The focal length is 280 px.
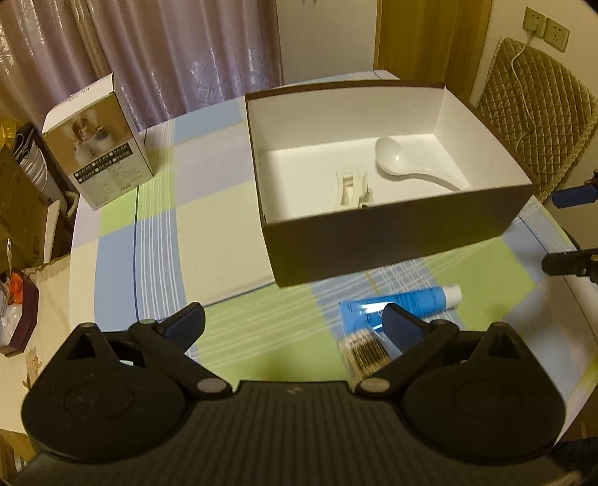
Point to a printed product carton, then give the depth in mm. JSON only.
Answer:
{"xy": [97, 150], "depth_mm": 335}

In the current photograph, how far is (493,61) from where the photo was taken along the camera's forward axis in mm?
596

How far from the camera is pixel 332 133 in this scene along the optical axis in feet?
1.424

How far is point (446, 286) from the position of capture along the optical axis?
0.276 m

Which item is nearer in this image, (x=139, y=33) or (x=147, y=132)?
(x=147, y=132)

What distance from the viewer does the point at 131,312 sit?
30.5cm

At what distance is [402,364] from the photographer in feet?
0.222

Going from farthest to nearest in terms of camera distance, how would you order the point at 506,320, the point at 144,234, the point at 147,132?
1. the point at 147,132
2. the point at 144,234
3. the point at 506,320

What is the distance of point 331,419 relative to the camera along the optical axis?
49 millimetres

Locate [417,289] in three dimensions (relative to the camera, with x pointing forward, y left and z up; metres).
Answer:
(0.304, -0.146, -0.061)

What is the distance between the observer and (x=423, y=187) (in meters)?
0.389

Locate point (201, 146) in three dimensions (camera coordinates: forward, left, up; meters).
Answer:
(0.478, 0.172, 0.172)

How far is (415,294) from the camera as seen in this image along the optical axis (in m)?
0.281

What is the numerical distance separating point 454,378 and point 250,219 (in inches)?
13.45

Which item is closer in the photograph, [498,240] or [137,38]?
[498,240]

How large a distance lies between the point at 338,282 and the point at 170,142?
425 millimetres

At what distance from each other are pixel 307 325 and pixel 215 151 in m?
0.340

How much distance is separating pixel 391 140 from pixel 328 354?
13.15 inches
